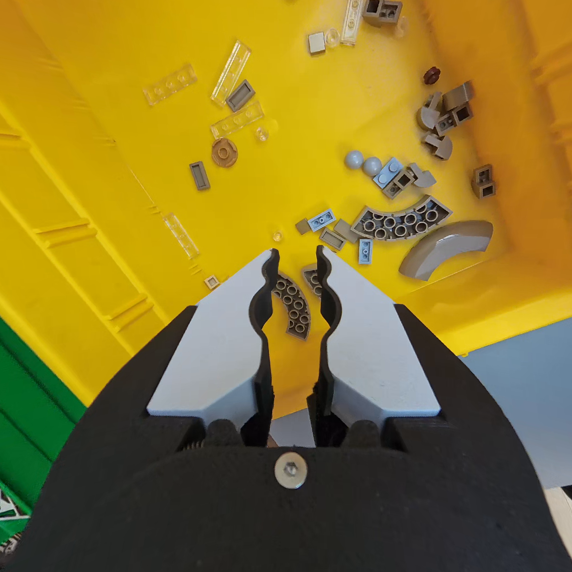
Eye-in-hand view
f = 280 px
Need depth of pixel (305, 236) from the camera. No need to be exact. 18 cm.
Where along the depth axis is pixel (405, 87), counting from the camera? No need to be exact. 14 cm.
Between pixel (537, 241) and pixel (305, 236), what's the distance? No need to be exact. 12 cm.
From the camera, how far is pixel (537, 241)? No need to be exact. 13 cm.
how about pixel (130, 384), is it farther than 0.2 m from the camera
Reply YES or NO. NO.
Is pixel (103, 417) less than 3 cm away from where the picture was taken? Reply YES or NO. NO.
